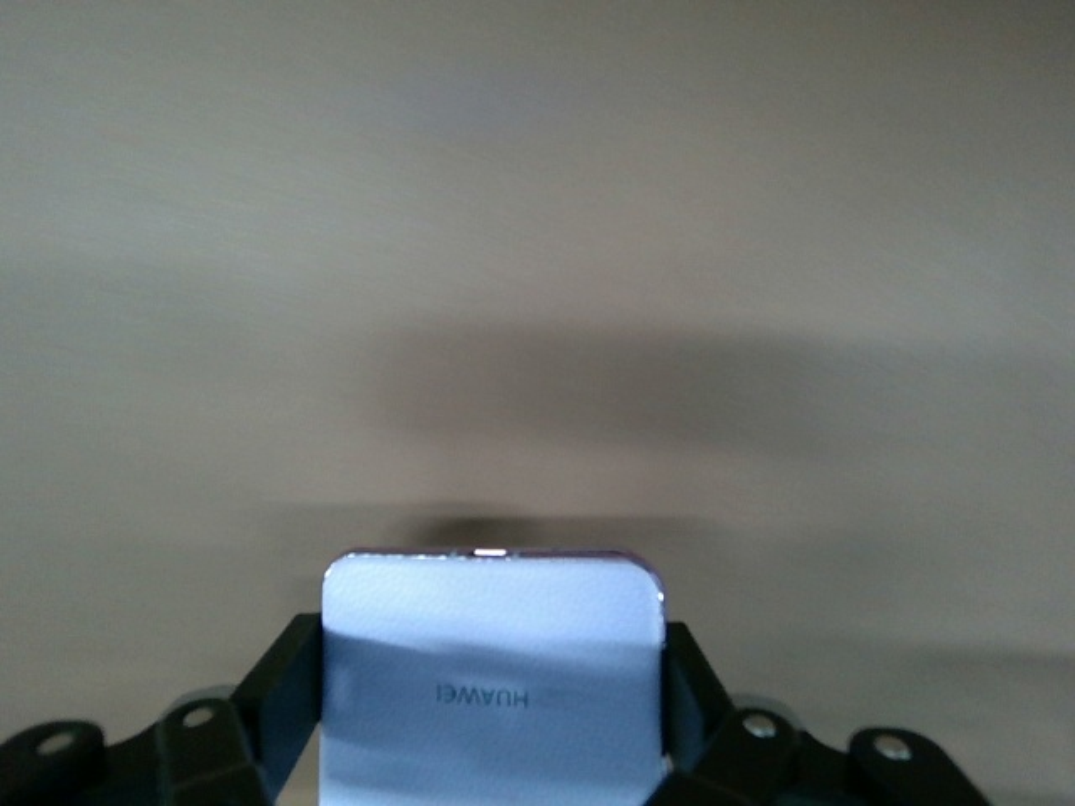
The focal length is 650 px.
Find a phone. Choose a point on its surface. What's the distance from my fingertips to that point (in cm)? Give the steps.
Where the fingertips would meet: at (498, 642), depth ≈ 16.4 cm
Phone: at (494, 672), depth ≈ 13.4 cm
Forward = object depth - fingertip depth = 13.4 - 16.4 = -3.0 cm
Right of the fingertips ≈ 0.1 cm
Down from the fingertips ≈ -0.5 cm
Total distance = √(forward² + right² + down²) = √((-3.0)² + 0.1² + (-0.5)²) = 3.0 cm
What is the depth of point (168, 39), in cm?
16.3
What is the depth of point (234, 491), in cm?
18.1
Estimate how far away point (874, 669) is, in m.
0.20
